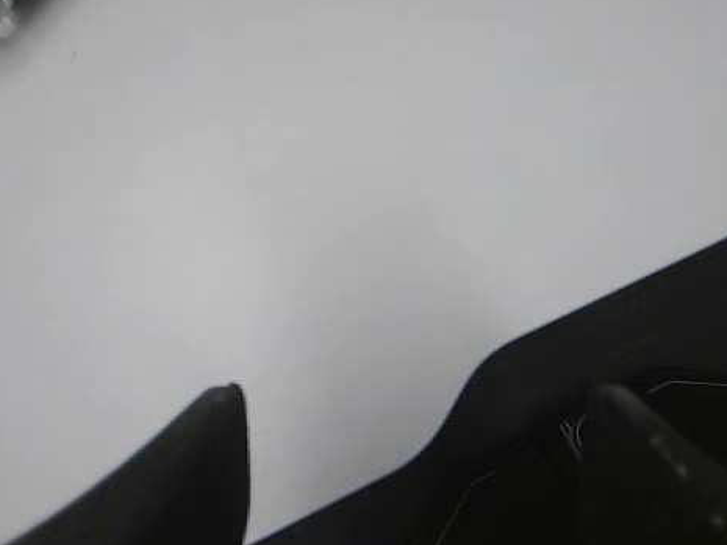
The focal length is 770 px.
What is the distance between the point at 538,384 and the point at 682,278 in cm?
25.5

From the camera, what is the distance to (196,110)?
327 millimetres

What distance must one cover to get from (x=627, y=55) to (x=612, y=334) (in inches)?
29.85

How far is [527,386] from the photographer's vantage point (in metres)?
1.022

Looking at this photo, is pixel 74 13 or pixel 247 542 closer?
pixel 247 542

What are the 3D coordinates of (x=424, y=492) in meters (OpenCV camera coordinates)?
(0.078, 0.280, 0.992)

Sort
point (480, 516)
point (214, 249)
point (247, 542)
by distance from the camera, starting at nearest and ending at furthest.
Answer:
1. point (247, 542)
2. point (214, 249)
3. point (480, 516)

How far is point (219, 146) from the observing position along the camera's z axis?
32.4cm

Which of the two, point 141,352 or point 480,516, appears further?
point 480,516

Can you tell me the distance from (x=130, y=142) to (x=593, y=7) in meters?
0.212

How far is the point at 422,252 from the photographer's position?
0.315 metres

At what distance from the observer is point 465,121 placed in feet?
1.075

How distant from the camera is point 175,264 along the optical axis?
31.3 centimetres

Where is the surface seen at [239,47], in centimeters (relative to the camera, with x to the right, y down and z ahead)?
(-5.4, -9.8, 33.3)

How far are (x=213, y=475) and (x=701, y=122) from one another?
295 mm

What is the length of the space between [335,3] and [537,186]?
4.76 inches

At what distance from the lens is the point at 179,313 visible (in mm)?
309

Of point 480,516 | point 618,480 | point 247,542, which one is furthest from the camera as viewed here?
point 480,516

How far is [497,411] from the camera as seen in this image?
1.014 meters

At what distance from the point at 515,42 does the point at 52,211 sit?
0.208 metres

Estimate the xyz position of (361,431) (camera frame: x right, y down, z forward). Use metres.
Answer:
(0.000, 0.061, 0.300)

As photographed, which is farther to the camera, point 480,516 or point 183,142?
point 480,516

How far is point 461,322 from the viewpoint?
12.17 inches
